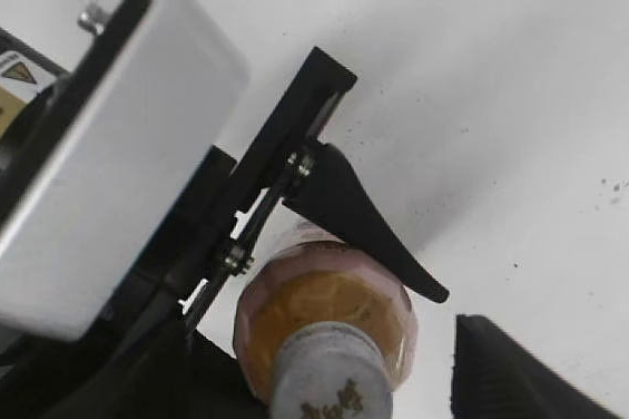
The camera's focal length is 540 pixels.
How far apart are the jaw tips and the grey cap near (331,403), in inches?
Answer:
about 0.4 inches
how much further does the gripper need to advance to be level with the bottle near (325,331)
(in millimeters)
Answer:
about 11 millimeters
